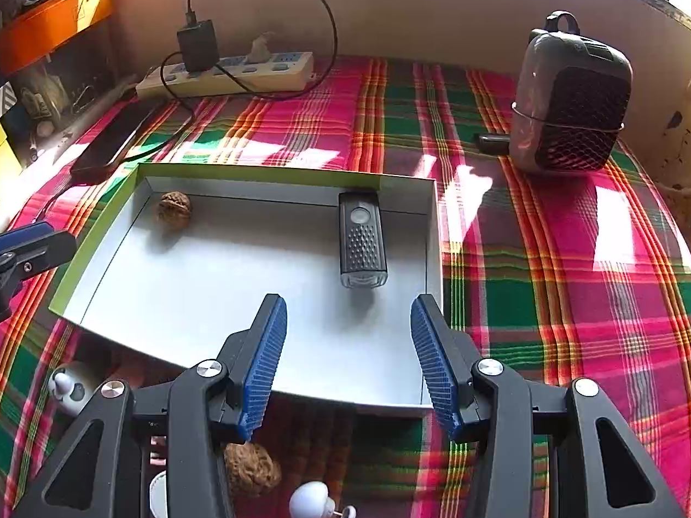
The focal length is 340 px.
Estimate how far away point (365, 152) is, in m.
0.300
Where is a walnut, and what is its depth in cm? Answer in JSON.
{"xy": [174, 208], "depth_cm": 22.9}
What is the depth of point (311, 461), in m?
0.138
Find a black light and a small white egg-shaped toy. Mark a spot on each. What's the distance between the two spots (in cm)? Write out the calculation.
Black light: pixel (362, 240), depth: about 20.1 cm
Small white egg-shaped toy: pixel (313, 503), depth: about 10.7 cm
Difference across the image: about 11.4 cm
Depth difference = 20.1 - 10.7 = 9.4 cm
Straight-line distance = sqrt(difference across the image^2 + depth difference^2) = sqrt(11.4^2 + 9.4^2) = 14.8 cm
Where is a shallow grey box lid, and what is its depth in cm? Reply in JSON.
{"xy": [217, 290], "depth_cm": 20.5}
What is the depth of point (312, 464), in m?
0.137
